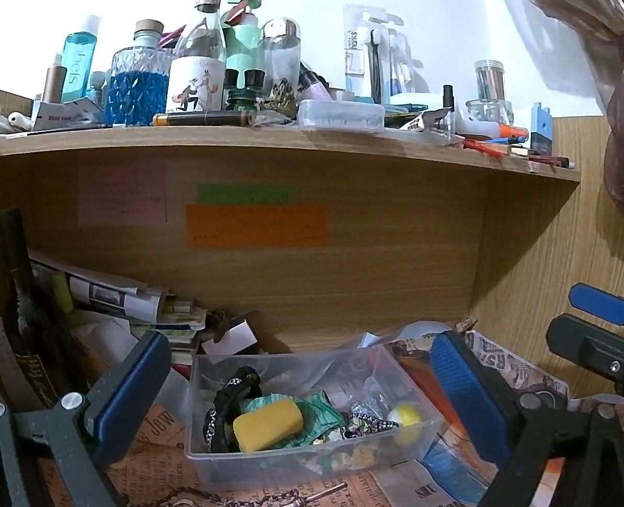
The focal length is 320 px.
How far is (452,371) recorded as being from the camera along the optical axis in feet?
0.30

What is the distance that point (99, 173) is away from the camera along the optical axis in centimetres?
37.3

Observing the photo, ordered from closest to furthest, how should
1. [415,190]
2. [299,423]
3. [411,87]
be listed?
1. [299,423]
2. [411,87]
3. [415,190]

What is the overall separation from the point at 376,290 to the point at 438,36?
19.47 inches

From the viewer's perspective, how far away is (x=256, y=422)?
252 mm

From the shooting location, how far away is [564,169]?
0.30 meters

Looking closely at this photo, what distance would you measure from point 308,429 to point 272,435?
55mm

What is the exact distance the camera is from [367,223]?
0.50 m

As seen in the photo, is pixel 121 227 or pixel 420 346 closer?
pixel 121 227

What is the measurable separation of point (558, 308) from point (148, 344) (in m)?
0.52

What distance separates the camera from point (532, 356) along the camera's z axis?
0.41 metres

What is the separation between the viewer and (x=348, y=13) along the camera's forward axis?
362 mm

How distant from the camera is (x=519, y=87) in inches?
17.38

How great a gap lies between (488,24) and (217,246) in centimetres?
70.8

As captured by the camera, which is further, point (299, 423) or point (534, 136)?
point (534, 136)

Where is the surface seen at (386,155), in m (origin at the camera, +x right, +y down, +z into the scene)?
(0.061, -0.080, 0.246)

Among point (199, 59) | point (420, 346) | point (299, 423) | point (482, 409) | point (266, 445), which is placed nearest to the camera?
point (482, 409)

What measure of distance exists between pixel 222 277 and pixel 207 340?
101mm

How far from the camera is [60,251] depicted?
1.251ft

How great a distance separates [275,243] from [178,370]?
0.23m

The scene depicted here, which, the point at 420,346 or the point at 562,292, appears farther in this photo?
the point at 420,346

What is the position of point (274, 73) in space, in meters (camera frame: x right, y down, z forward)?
(-0.039, -0.197, 0.305)

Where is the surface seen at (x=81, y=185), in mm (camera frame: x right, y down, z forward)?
(-341, -98, 369)
